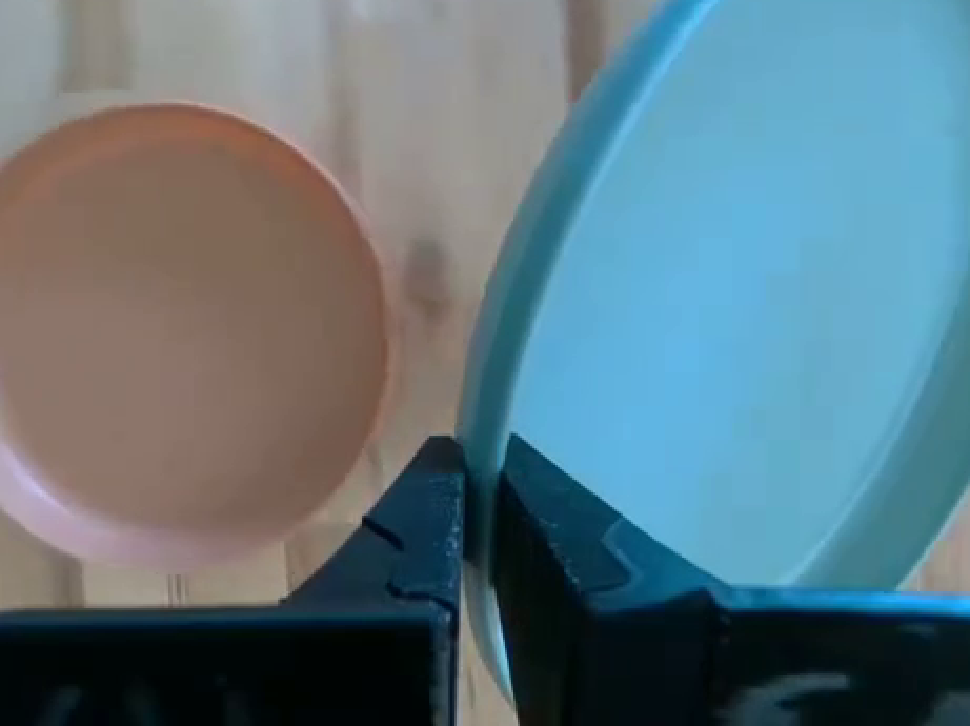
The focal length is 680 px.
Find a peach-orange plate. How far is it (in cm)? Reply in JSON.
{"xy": [158, 335], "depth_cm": 28.8}
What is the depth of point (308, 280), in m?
0.287
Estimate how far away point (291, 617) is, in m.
0.036
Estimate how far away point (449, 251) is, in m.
0.287
